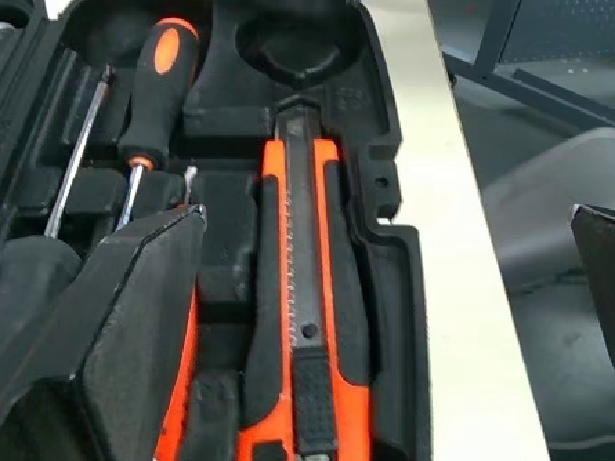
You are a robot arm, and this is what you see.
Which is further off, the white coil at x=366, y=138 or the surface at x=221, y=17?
This photo doesn't show any white coil.
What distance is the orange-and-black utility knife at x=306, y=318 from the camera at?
6.8 inches
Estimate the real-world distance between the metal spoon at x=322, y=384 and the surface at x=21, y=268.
I don't see a metal spoon.
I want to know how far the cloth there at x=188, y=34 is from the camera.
I'd need a view that shows the cloth there, and this one doesn't.
